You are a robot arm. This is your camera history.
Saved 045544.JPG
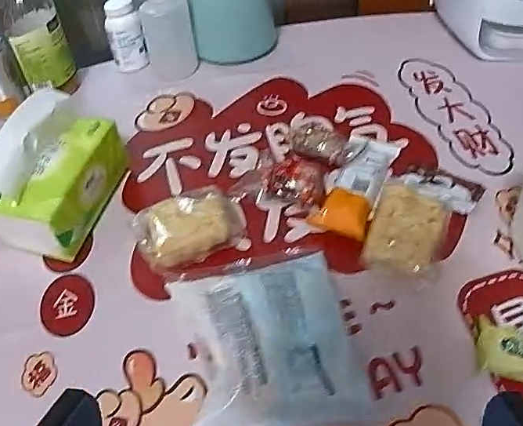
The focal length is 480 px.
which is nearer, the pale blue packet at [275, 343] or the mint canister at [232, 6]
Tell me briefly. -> The pale blue packet, I think.
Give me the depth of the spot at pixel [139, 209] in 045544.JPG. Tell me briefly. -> Roughly 46.4 centimeters.
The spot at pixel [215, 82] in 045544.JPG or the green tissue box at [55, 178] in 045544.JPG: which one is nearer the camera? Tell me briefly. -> Going with the green tissue box at [55, 178] in 045544.JPG.
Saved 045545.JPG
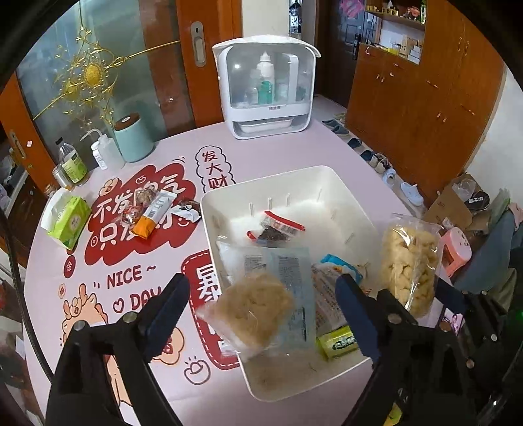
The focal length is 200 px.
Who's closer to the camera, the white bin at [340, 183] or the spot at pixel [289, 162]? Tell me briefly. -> The white bin at [340, 183], by the look of it.
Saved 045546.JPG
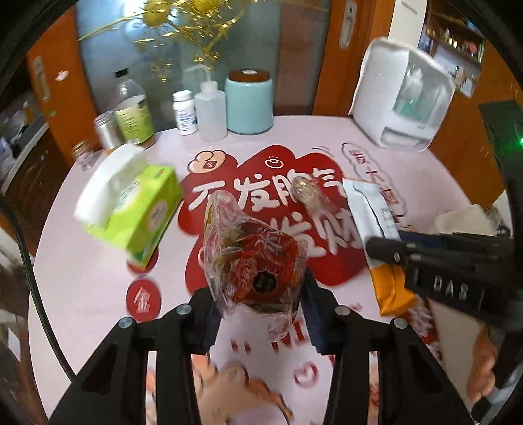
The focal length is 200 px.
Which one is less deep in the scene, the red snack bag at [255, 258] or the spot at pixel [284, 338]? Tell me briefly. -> Pretty sure it's the red snack bag at [255, 258].
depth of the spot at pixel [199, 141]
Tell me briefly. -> Its depth is about 39.8 centimeters.
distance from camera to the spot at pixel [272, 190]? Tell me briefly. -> About 32.4 centimeters from the camera.
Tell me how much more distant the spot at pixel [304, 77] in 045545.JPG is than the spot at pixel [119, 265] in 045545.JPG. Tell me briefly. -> My estimate is 9.8 centimeters.
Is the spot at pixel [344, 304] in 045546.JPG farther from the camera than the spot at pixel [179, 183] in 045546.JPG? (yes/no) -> no
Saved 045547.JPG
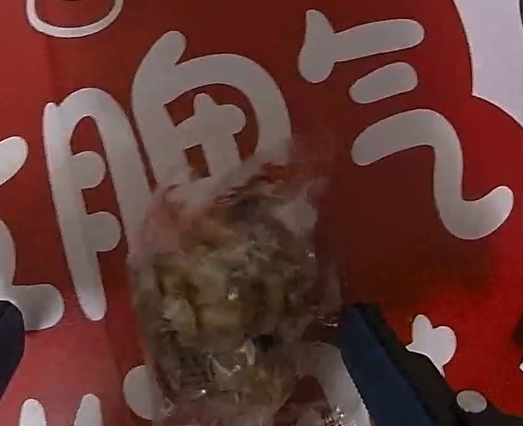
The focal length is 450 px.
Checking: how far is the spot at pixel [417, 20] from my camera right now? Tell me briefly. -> It's roughly 11.6 centimeters from the lens.
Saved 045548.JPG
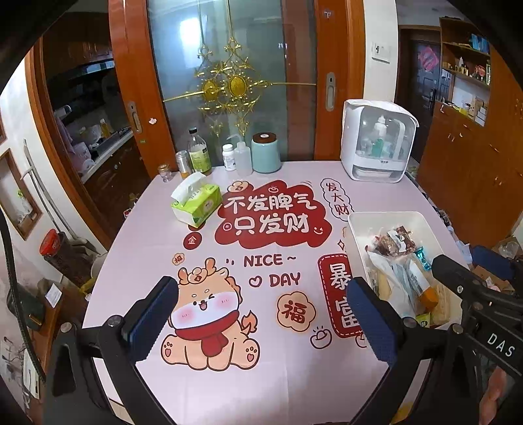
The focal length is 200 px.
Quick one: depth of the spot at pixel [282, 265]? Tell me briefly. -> About 46.4 centimeters from the camera.
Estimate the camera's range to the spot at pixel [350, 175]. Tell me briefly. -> It's 67.7 centimeters away.
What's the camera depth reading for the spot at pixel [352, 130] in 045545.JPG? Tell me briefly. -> Close to 193.1 centimeters.
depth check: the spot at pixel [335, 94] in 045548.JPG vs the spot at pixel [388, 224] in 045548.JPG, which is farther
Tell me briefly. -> The spot at pixel [335, 94] in 045548.JPG is further.
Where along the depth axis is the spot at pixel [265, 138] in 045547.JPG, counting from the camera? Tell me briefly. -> Depth: 10.6 centimeters.
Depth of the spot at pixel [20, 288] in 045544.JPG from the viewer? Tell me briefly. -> Somewhere near 41.4 centimeters.
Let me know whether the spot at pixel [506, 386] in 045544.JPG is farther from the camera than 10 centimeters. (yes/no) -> yes
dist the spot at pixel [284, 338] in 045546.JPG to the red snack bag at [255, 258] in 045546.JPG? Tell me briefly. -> I'd say 16.6 centimeters.
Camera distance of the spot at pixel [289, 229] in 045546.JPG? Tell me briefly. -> Estimated at 28.4 centimeters.
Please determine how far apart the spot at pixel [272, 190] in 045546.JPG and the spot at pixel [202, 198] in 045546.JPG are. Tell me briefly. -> 11.3 centimeters or so.
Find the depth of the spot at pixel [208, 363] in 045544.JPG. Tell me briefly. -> Around 35.5 centimeters.
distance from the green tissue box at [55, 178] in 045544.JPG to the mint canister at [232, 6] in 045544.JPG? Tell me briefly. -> Straight line: 30.4 centimeters.
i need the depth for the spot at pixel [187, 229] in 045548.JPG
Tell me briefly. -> It's 56.8 centimeters away.
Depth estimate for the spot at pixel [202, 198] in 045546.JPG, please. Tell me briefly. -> About 30.8 centimeters from the camera.
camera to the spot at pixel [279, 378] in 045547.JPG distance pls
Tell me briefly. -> I'd say 10.1 centimeters.
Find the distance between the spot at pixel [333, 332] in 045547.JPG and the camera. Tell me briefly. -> It's 10.6 centimeters away.
